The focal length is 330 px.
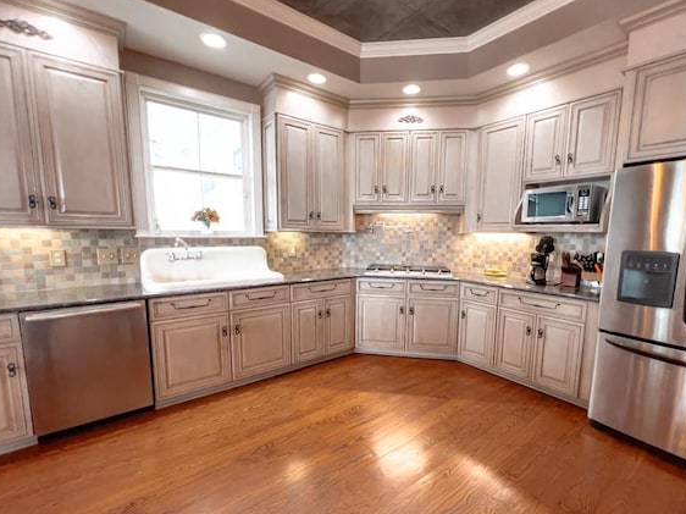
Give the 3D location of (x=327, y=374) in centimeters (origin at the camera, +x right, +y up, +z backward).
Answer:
(-13, -110, -303)

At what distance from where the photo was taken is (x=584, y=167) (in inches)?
101

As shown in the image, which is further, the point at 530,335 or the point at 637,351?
the point at 530,335

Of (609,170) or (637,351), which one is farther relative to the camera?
(609,170)

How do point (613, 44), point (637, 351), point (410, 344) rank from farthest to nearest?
1. point (410, 344)
2. point (613, 44)
3. point (637, 351)

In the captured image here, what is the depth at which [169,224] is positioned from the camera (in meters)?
2.93

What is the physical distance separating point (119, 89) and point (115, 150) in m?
0.42

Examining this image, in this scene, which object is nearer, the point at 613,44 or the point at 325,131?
the point at 613,44

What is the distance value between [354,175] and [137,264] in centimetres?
221

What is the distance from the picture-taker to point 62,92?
2.22 m

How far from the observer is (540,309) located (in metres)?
2.58

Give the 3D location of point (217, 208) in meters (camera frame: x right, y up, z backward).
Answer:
(-1.18, 0.46, -3.21)

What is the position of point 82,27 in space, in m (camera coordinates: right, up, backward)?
(-1.66, 1.46, -2.25)

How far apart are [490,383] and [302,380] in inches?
65.7

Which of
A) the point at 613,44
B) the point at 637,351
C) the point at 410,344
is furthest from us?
the point at 410,344

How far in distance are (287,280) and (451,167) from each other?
2.04 meters

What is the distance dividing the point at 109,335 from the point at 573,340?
327 cm

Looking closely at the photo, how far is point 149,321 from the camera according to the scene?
2.34m

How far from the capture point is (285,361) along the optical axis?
3.00 m

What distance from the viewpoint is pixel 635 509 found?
1464mm

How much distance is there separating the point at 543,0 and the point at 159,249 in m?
3.42

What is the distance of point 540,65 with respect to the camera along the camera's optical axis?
2.68 metres

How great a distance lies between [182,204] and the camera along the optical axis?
9.87 ft
